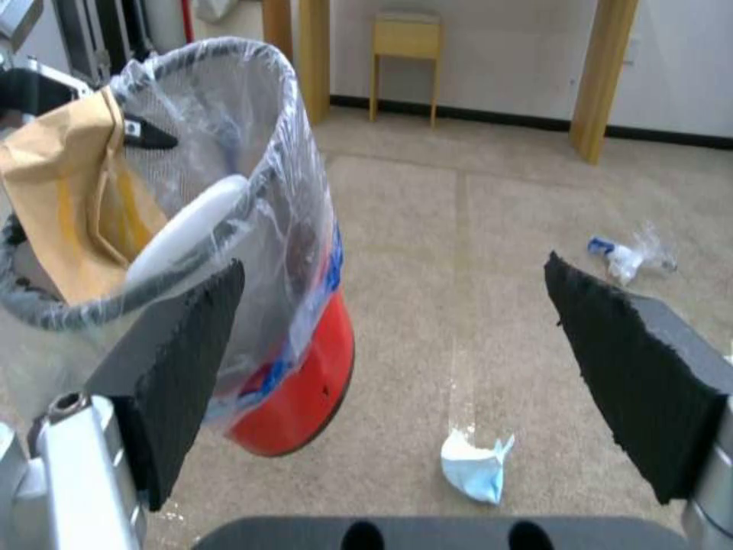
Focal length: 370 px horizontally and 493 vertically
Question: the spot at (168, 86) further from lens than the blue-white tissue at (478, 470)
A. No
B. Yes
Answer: A. No

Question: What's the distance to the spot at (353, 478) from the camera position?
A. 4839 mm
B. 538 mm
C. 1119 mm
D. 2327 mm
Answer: B. 538 mm

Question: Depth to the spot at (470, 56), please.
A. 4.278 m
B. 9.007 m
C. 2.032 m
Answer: C. 2.032 m

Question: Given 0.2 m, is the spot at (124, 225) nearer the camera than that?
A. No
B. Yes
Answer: A. No

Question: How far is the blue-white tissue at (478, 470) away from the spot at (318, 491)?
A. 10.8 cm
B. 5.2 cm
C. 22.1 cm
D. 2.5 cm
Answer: C. 22.1 cm

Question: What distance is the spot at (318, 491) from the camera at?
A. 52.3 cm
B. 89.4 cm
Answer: A. 52.3 cm

